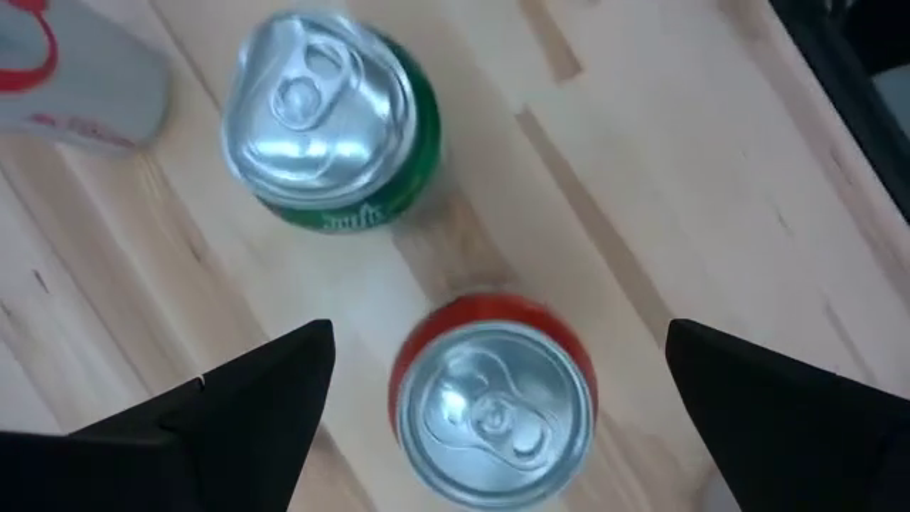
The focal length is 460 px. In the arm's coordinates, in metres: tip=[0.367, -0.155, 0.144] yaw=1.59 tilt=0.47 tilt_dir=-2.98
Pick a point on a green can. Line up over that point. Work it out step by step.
Green can: at (329, 132)
Where the gripper would land: (501, 338)
Gap right in the picture ≈ -0.043 m
Gap up in the picture ≈ 0.052 m
Picture right, in the arm's axes = (cos(yaw), sin(yaw)) = (cos(1.59), sin(1.59)) = (-0.019, 1.000)
Picture up, in the arm's axes = (-sin(yaw), cos(yaw)) = (-1.000, -0.019)
Move = gap right × picture right + gap up × picture up = -0.043 × (-0.019, 1.000) + 0.052 × (-1.000, -0.019) = (-0.051, -0.044) m
New position = tip + move = (0.367, -0.155) + (-0.051, -0.044) = (0.316, -0.199) m
Distance to move = √((-0.051)² + (-0.044)²) = 0.067 m
Lined up before the move (within 0.02 m)? 0.067 ≥ 0.02, so no
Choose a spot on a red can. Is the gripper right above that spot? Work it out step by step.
Red can: at (489, 410)
Where the gripper would land: (501, 338)
Gap right in the picture ≈ -0.003 m
Gap up in the picture ≈ -0.018 m
Picture right, in the arm's axes = (cos(yaw), sin(yaw)) = (cos(1.59), sin(1.59)) = (-0.019, 1.000)
Picture up, in the arm's axes = (-sin(yaw), cos(yaw)) = (-1.000, -0.019)
Move = gap right × picture right + gap up × picture up = -0.003 × (-0.019, 1.000) + (-0.018) × (-1.000, -0.019) = (0.018, -0.003) m
New position = tip + move = (0.367, -0.155) + (0.018, -0.003) = (0.385, -0.158) m
Distance to move = √(0.018² + (-0.003)²) = 0.018 m
Lined up (within 0.02 m)? 0.018 < 0.02, so yes
